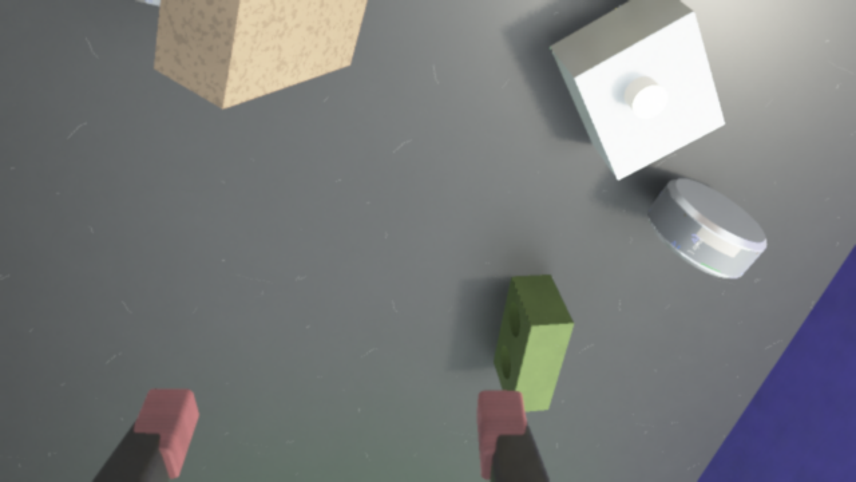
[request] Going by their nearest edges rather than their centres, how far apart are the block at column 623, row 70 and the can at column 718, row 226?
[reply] 5 centimeters
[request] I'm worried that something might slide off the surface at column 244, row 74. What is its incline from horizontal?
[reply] 51°
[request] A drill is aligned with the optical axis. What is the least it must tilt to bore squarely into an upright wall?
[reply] 50°
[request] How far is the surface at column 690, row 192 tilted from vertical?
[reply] 0°
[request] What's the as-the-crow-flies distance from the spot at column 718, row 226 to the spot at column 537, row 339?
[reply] 16 centimeters
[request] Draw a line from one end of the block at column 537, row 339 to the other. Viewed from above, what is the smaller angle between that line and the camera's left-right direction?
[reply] 85°
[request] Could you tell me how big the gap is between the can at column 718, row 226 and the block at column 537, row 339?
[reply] 9 centimeters
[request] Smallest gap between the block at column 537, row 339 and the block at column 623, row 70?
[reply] 13 centimeters
